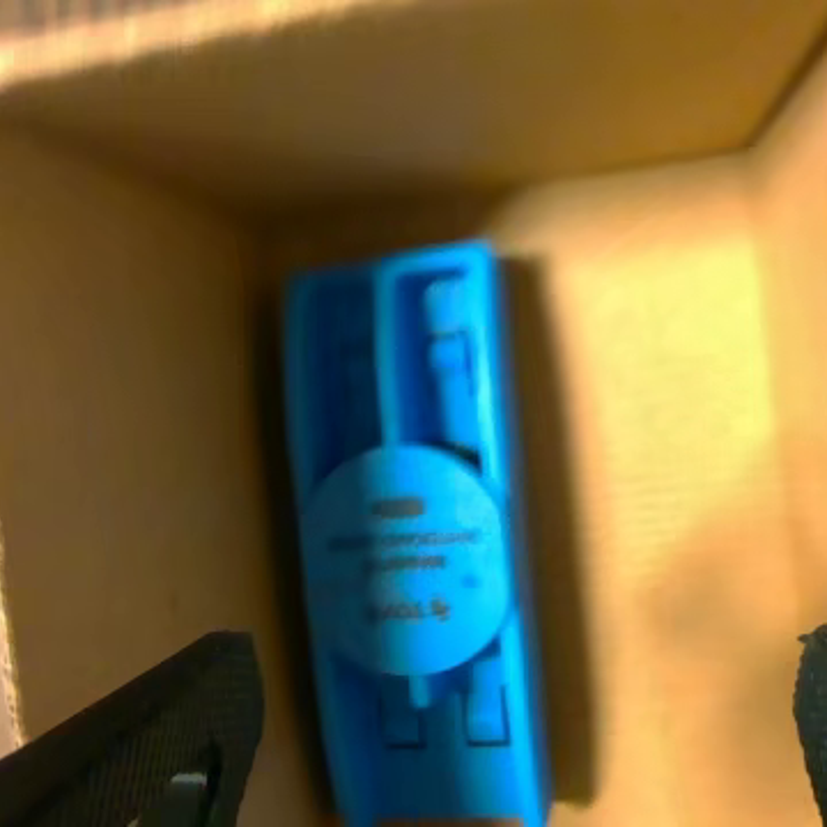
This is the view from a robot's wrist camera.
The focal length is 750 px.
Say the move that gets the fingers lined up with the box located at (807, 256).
right 6.0 centimeters, then up 3.6 centimeters
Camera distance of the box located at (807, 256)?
approximately 15.7 centimeters
